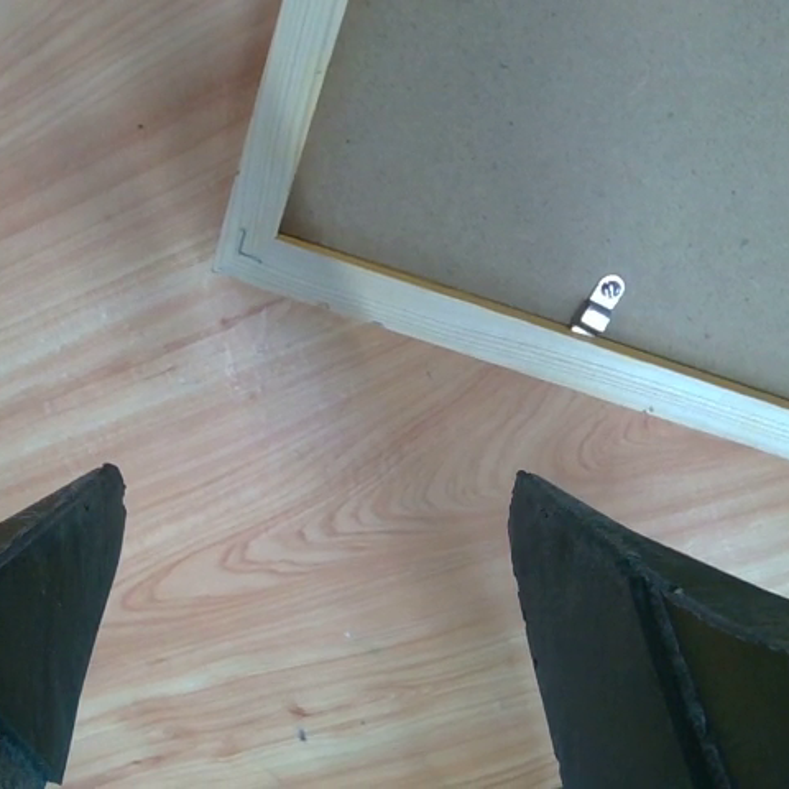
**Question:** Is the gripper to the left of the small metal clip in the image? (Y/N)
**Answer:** Y

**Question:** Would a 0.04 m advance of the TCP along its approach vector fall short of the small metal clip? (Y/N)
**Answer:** Y

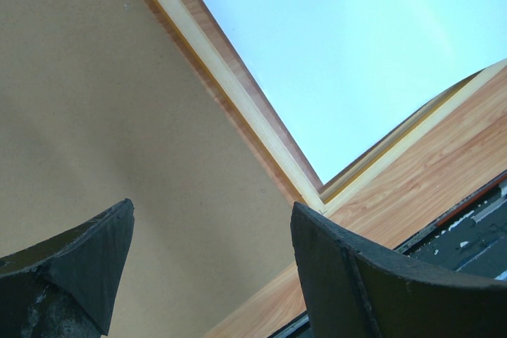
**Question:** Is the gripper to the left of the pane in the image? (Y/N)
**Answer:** Y

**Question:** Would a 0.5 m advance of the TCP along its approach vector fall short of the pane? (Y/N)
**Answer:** N

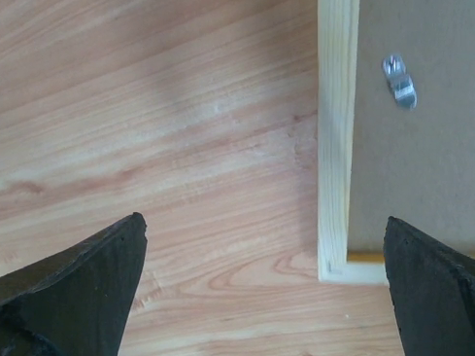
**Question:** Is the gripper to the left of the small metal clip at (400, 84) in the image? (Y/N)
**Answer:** Y

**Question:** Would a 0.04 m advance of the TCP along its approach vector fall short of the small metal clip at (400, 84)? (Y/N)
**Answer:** Y

